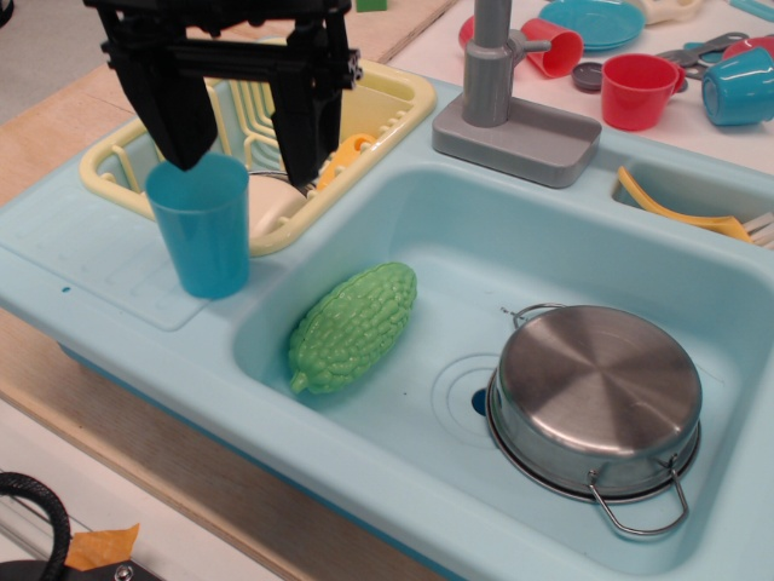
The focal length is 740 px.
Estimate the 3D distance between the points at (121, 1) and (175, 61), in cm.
2.5
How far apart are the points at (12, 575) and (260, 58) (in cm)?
20.2
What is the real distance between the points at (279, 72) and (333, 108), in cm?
3.6
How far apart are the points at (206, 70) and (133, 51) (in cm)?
2.6
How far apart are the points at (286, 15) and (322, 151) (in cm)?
5.9
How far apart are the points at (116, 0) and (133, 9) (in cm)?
1.0
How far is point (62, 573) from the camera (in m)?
0.262
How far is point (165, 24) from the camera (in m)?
0.271
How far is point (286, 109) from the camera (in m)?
0.246
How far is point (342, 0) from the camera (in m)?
0.228
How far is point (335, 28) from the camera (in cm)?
23.2
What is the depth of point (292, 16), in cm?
22.8
